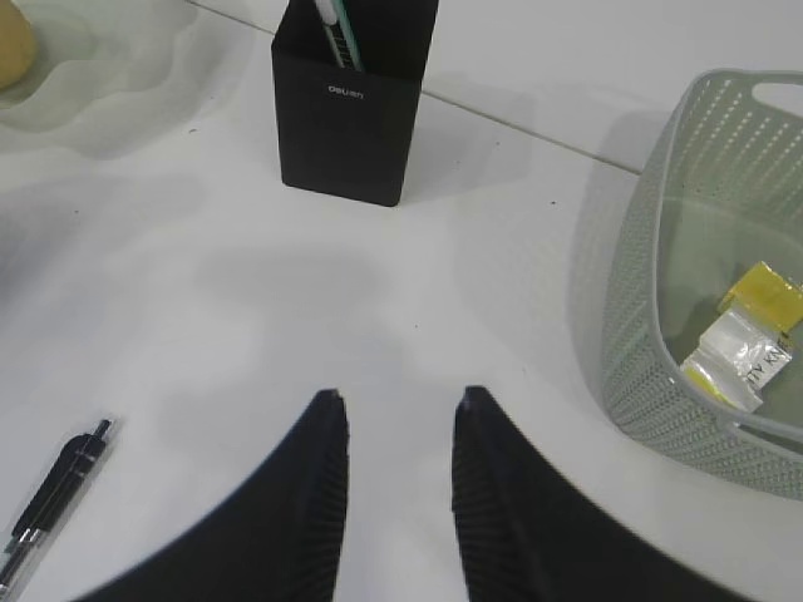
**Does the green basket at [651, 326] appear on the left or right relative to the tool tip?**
Right.

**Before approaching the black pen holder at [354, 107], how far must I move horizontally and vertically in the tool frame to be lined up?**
1.8 centimetres to the left; 2.2 centimetres up.

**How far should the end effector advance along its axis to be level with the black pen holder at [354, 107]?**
22.4 centimetres.

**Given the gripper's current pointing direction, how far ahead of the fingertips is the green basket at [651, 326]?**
11.7 centimetres.

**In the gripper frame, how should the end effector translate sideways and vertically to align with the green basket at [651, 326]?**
10.5 centimetres to the right; 4.9 centimetres down.

